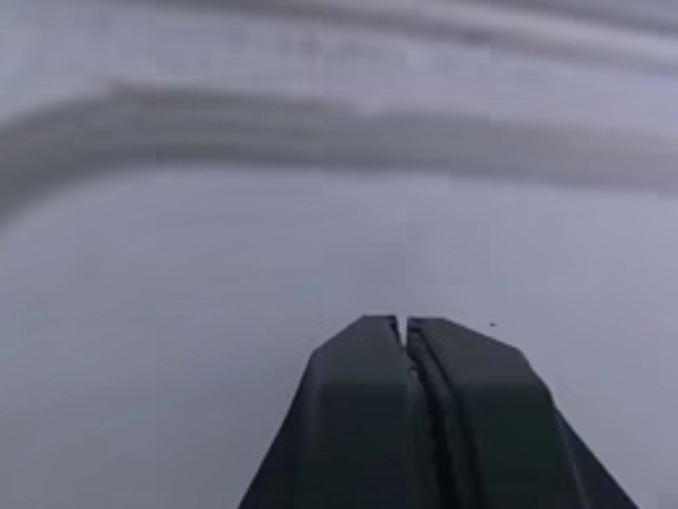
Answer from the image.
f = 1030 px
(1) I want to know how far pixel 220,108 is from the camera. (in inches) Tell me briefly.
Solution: In this image, the depth of pixel 220,108 is roughly 4.3 inches.
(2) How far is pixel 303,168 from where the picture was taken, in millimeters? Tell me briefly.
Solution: The depth of pixel 303,168 is 111 millimeters.
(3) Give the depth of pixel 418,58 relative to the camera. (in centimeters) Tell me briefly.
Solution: Measured from the camera, pixel 418,58 is 12.2 centimeters away.
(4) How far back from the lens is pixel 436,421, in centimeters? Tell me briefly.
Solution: The camera is separated from pixel 436,421 by 7.4 centimeters.
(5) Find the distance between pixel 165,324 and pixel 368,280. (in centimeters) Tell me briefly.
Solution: Taking depth into account, pixel 165,324 and pixel 368,280 are 2.3 centimeters apart.
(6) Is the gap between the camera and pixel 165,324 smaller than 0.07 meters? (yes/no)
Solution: no
